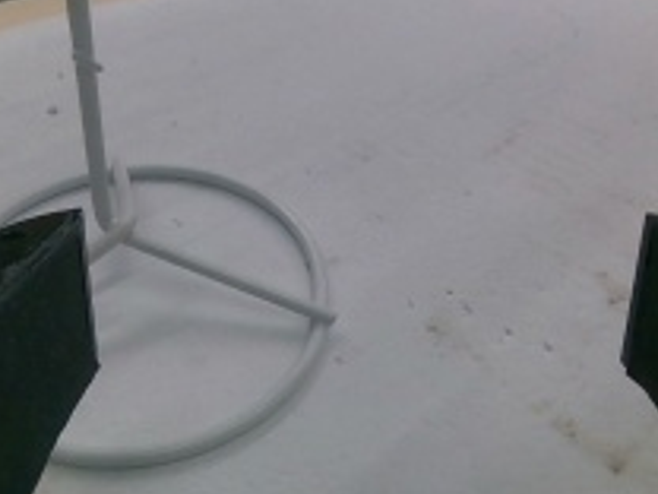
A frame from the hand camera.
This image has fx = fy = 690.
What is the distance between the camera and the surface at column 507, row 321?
Roughly 25.7 cm.
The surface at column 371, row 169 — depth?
Roughly 31.6 cm.
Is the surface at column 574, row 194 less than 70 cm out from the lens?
Yes.
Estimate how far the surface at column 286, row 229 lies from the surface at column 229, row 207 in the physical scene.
Roughly 2.7 cm.
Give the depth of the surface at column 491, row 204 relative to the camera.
Roughly 30.6 cm.
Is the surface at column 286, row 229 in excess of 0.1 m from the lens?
Yes.
